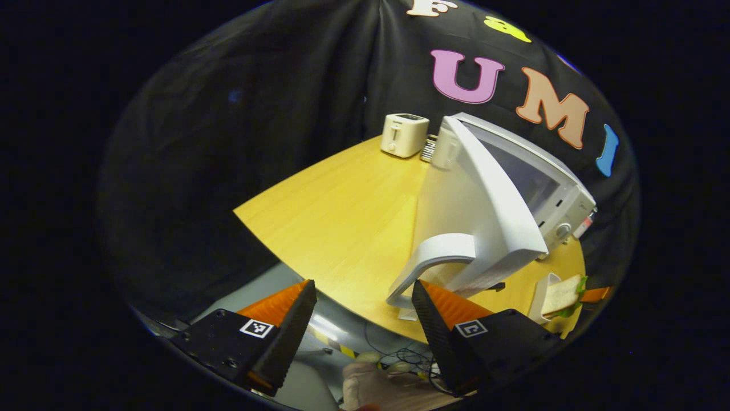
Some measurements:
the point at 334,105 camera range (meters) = 0.681
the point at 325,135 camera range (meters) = 0.753
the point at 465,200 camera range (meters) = 0.147
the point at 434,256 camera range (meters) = 0.112
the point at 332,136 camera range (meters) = 0.793
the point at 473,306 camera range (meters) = 0.086
